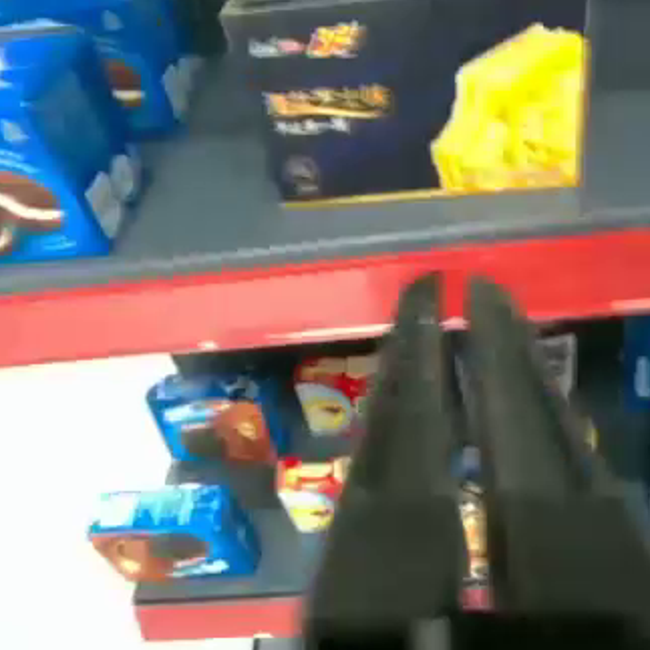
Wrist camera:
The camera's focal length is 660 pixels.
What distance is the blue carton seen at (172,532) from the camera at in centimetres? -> Approximately 56.5 cm
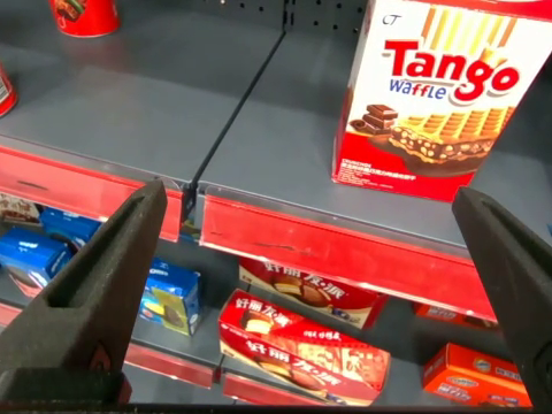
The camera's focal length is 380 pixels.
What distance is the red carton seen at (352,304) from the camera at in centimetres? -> Approximately 61.3 cm
